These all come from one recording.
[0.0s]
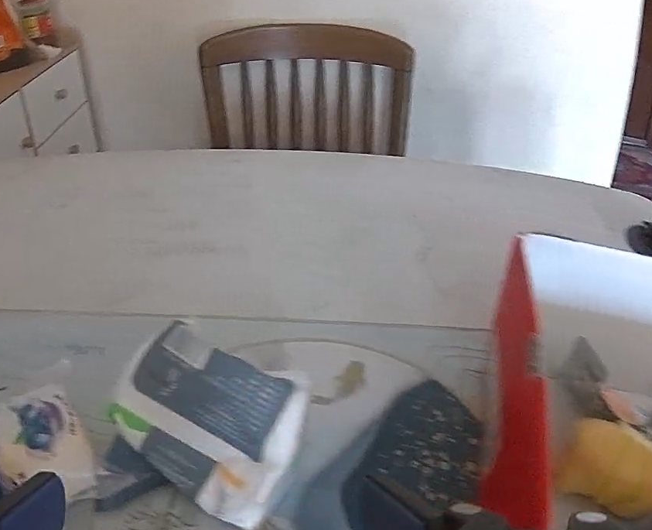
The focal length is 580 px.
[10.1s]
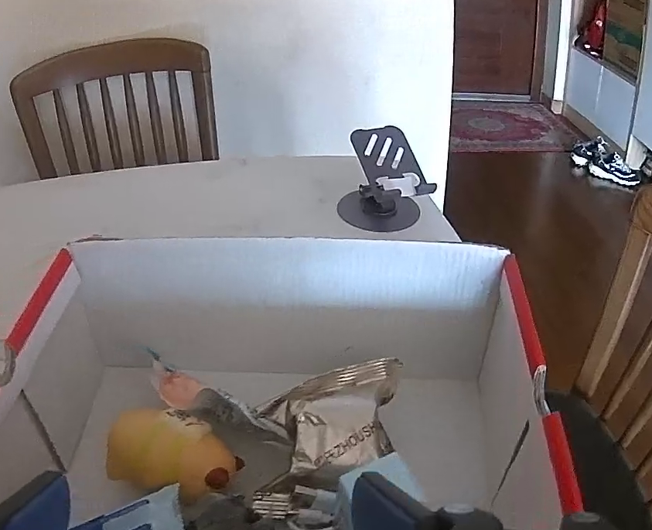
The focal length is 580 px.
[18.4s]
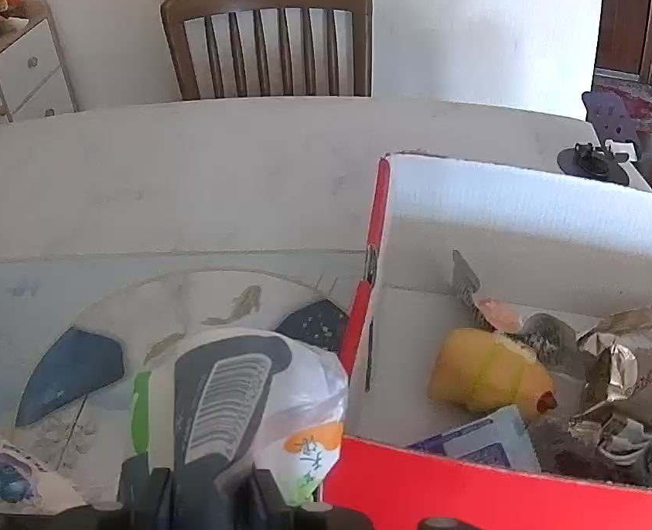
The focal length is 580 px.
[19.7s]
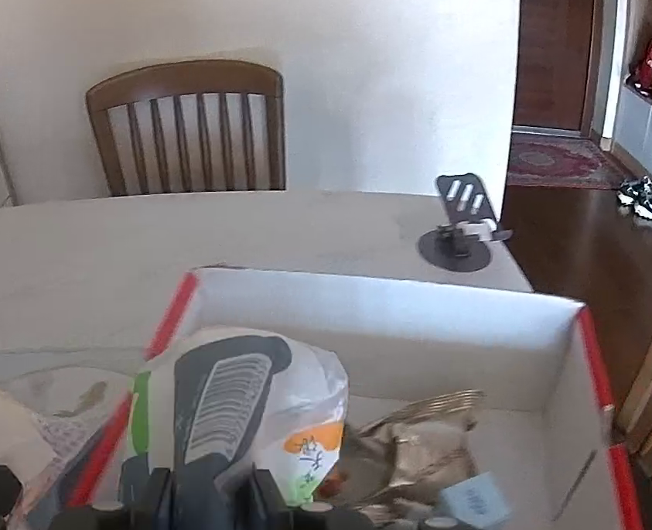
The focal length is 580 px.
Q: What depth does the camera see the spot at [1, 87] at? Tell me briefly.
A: 1229 millimeters, roughly.
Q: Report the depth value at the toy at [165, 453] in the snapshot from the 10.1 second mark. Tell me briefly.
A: Depth: 289 millimeters.
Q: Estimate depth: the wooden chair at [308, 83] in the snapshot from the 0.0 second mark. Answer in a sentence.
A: The camera is 1254 millimeters from the wooden chair at [308, 83] in the snapshot from the 0.0 second mark.
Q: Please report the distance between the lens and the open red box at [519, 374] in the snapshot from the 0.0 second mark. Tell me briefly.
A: 280 millimeters, roughly.
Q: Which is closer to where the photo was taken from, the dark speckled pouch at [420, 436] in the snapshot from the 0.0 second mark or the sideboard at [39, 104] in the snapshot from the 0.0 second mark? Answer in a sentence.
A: I'd say the dark speckled pouch.
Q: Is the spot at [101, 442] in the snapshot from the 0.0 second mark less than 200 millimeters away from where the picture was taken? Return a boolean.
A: false
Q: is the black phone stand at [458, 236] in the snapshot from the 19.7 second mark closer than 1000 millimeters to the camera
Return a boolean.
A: true
